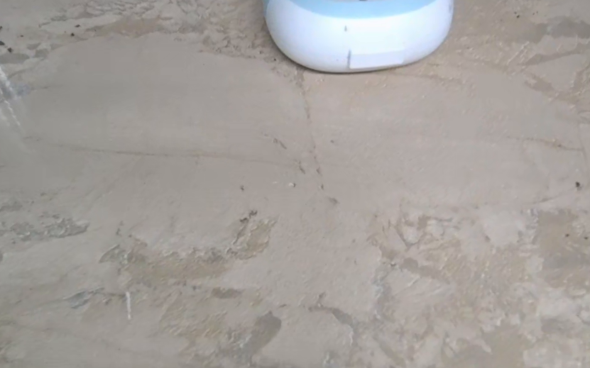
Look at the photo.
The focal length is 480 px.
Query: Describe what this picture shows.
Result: A smooth white and light blue object with a rounded edge sits at the top of the view on a worn, patchy beige-brown surface.
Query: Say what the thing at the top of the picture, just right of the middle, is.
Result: It is a glossy white object with a light blue band and a rounded edge, only partly in view.
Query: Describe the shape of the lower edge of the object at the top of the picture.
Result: Rounded and curved
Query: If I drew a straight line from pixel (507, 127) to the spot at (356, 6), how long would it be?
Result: approx. 9.8 centimeters
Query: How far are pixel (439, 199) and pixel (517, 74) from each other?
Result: approx. 10.6 centimeters
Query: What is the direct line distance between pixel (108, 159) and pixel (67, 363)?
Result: approx. 10.1 centimeters
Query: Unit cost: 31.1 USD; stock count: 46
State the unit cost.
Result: The unit cost is 31.1 USD.
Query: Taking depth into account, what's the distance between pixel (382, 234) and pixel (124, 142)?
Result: approx. 13.7 centimeters
